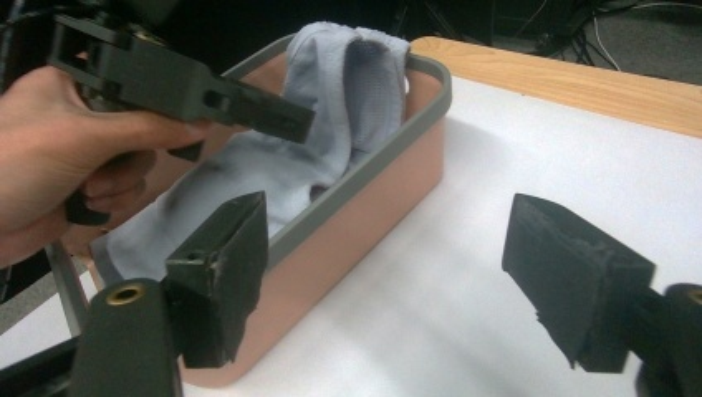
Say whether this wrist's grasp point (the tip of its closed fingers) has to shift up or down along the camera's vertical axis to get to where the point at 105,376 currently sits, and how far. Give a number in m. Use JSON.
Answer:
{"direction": "down", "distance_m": 0.017}

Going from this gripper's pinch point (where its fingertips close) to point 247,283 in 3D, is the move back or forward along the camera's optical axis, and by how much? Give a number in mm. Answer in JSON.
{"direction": "back", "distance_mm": 30}

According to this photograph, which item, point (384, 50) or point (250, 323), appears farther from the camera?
point (384, 50)

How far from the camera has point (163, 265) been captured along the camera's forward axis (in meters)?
0.262

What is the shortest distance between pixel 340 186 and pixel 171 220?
15.5 centimetres

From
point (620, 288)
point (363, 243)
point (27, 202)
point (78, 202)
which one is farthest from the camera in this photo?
point (363, 243)

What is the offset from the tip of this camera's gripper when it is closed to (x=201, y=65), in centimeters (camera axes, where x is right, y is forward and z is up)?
(-8.2, 6.3, 7.1)

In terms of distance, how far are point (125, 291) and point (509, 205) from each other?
0.254 meters

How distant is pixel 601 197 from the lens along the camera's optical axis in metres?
0.250

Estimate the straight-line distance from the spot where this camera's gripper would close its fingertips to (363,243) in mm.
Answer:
139

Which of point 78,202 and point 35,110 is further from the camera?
point 78,202

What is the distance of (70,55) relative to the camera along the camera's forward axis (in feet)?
0.564

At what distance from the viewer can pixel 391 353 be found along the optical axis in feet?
0.710

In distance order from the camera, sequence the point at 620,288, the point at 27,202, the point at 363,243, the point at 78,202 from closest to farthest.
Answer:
the point at 620,288 < the point at 27,202 < the point at 78,202 < the point at 363,243

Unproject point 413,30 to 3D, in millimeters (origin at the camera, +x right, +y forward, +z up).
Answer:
(231, 1326, 619)

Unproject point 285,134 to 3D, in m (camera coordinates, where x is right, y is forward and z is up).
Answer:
(-0.039, 0.217, 0.038)

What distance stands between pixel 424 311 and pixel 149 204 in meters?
0.245

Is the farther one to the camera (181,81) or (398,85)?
(398,85)

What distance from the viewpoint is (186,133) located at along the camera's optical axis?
0.629 ft

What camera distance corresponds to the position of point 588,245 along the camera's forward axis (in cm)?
7.1

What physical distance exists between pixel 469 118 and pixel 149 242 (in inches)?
11.50

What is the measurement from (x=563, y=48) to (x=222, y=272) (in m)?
1.680

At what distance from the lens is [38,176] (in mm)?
162

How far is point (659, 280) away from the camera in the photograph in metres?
0.207

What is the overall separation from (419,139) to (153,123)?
0.506ft

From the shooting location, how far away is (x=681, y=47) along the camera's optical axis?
1246 mm

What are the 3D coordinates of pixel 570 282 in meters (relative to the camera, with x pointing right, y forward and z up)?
(0.045, 0.074, -0.017)
